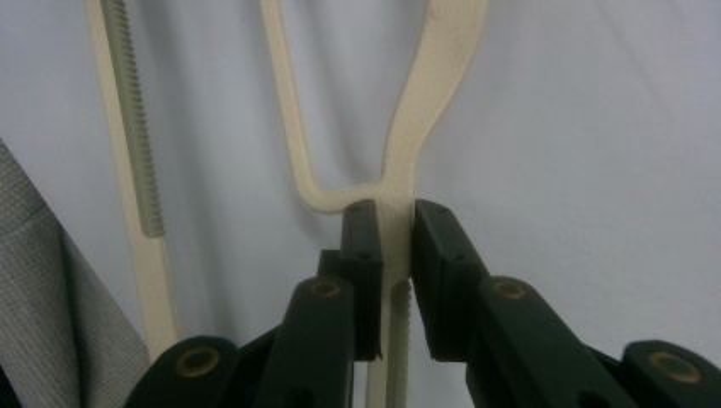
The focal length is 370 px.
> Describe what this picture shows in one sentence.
A black two-fingered gripper is closed around a cream-coloured forked piece above a white surface, with a similar straight strip and some grey woven fabric to the left.
> Work out how far the long ribbed cream bar at pixel (128, 128) is from the camera's viewpoint. Roughly is fine.
The long ribbed cream bar at pixel (128, 128) sits about 4 inches away.
> For this photo, is the spot at pixel (456, 351) or the spot at pixel (633, 223) closer to the camera?
The spot at pixel (456, 351), I think.
> Estimate the depth separation of the spot at pixel (267, 175) relative to the spot at pixel (390, 269). Roughly is fine.
Around 2 inches, I think.
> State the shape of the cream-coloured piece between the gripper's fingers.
Forked, like a lopsided Y
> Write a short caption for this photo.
Black gripper holding a cream forked piece
> How far are the long ribbed cream bar at pixel (128, 128) and the spot at pixel (456, 351) from each other? Roughly is fine.
Just about 4 inches.
